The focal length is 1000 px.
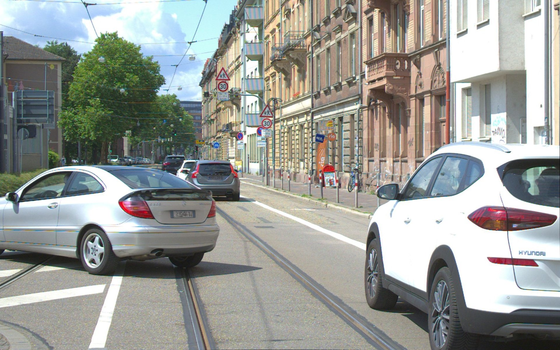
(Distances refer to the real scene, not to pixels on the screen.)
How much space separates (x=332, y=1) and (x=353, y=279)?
1547 inches

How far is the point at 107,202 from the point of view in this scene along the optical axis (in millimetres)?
12761

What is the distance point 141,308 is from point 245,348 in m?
2.47

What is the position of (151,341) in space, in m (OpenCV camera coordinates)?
(-1.06, 1.41, 8.34)

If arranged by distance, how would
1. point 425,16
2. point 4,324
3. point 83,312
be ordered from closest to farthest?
point 4,324, point 83,312, point 425,16

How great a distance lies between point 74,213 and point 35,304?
3.13m

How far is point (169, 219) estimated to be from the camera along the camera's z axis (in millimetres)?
12362

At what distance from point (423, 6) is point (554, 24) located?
11488mm

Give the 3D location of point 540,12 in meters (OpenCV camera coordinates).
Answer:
(6.03, -3.63, 22.94)

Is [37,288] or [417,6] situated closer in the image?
[37,288]

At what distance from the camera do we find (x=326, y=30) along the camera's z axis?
52558mm

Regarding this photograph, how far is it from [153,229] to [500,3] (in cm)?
1390

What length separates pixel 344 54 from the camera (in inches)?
1860

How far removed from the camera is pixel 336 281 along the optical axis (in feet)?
40.3

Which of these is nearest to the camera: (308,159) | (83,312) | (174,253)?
(83,312)

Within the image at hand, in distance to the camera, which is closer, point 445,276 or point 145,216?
point 445,276

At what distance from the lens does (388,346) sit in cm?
818

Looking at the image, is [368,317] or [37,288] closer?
[368,317]

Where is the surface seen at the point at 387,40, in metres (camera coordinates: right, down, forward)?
(4.18, -4.99, 38.31)

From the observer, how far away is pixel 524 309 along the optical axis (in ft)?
20.6

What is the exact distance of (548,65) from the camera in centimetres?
2224

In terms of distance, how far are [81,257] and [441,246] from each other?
21.9 feet

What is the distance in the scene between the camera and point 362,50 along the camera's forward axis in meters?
43.9
